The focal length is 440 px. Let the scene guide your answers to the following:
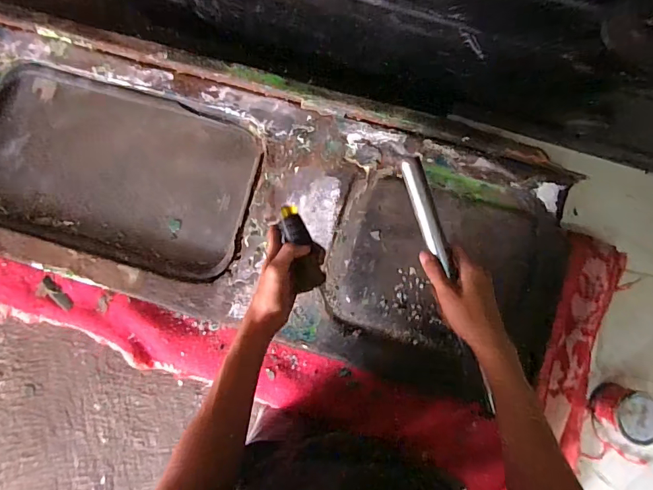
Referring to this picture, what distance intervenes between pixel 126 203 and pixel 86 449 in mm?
1040

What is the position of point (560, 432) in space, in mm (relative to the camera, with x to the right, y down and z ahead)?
(349, 279, 679)

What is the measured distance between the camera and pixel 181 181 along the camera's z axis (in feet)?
2.250

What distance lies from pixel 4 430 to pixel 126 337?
3.308 ft

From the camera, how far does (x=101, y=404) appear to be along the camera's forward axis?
4.398 ft

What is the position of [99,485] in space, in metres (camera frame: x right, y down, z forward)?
(-0.689, 0.725, 1.335)

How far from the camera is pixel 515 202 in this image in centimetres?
66.5

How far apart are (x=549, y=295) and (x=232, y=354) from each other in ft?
1.568

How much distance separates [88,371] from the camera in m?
1.355

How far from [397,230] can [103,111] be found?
1.656 ft

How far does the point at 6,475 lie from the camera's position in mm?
1326

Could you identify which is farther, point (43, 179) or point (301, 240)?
point (43, 179)

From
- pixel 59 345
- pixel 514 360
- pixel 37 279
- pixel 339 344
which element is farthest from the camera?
pixel 59 345

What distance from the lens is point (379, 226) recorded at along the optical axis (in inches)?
25.86

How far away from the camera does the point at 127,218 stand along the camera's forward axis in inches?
26.55

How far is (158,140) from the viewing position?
69.1 cm

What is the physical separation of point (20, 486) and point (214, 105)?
4.513 ft

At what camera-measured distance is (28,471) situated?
133.3 centimetres

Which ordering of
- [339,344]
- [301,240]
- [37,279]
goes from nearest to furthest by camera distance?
[301,240]
[339,344]
[37,279]

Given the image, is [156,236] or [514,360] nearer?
[514,360]

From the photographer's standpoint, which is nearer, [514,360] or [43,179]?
[514,360]

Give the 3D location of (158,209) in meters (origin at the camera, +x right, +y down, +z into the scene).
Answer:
(-0.265, -0.058, 0.679)

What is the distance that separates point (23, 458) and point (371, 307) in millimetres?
1331
